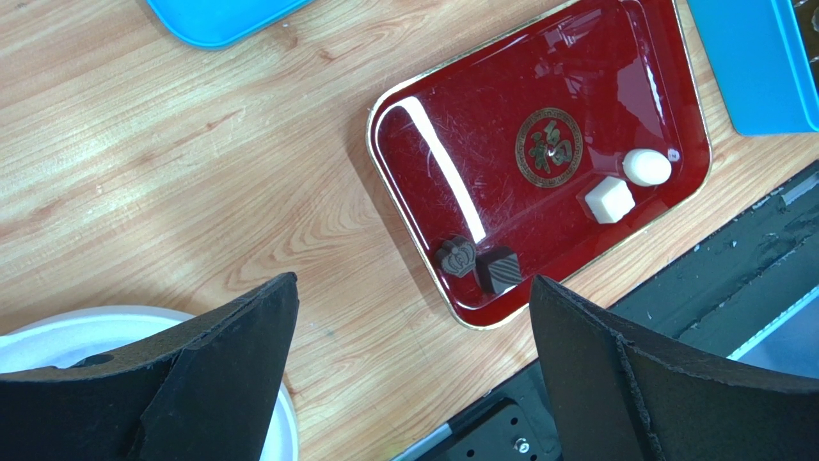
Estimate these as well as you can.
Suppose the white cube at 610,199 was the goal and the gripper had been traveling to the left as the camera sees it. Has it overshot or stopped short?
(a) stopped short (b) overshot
b
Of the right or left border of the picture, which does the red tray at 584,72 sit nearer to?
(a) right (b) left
a
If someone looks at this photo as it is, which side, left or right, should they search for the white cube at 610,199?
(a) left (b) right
b
